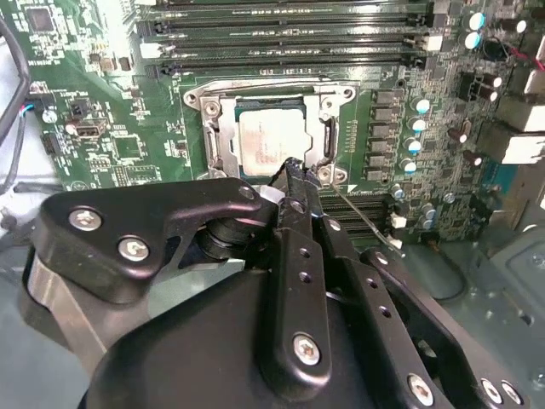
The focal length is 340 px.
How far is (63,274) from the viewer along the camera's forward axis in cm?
6.6

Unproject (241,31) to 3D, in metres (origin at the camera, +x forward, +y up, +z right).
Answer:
(0.182, 0.093, -0.016)

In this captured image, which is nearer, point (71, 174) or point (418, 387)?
point (418, 387)

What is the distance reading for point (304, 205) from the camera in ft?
0.418

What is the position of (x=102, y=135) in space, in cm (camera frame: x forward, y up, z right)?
(21.2, 4.2, -10.6)

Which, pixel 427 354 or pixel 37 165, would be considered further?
pixel 37 165

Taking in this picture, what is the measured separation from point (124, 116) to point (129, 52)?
3.7 cm

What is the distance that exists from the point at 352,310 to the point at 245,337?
0.032 meters

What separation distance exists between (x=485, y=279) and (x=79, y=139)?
0.903 ft

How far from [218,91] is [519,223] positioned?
0.212 meters

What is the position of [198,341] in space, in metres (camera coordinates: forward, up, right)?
(0.061, -0.025, -0.013)

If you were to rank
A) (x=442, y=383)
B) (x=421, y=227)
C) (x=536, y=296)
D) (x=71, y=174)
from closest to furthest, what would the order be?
(x=442, y=383) → (x=536, y=296) → (x=71, y=174) → (x=421, y=227)

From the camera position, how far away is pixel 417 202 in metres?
0.245

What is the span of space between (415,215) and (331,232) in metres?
0.158

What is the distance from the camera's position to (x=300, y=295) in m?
0.075

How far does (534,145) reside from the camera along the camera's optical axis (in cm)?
19.4

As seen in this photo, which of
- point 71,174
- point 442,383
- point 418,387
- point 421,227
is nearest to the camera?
point 418,387

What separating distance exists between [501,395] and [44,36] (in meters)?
0.245

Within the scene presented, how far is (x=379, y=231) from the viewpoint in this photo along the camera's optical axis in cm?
25.1

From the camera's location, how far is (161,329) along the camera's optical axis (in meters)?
0.061

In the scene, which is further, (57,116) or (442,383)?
(57,116)

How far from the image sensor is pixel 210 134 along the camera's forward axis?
20.7 cm

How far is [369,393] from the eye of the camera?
6.7cm
